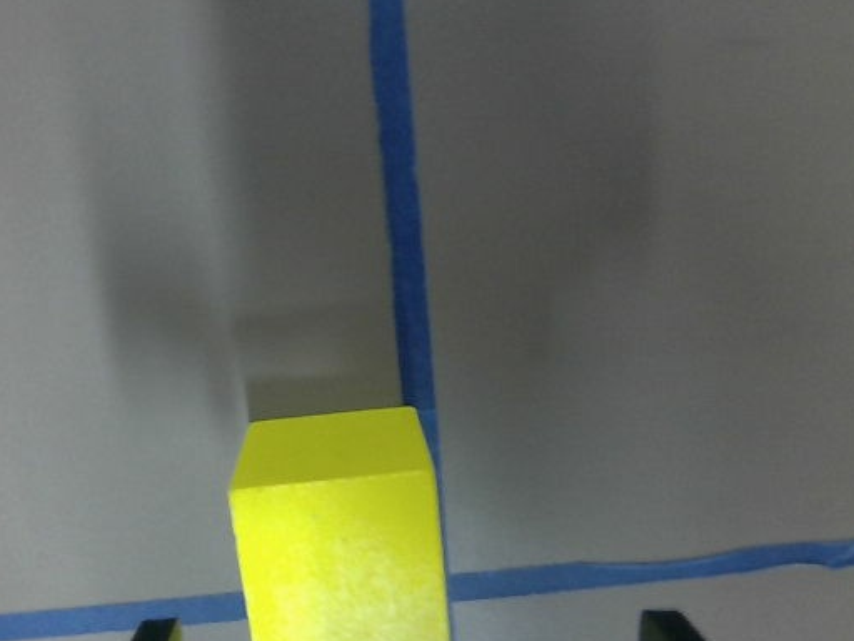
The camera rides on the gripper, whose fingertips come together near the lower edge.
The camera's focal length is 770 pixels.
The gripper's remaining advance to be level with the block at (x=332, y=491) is 2.6 cm.
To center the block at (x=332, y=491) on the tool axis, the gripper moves 1.6 cm left and 2.3 cm up.
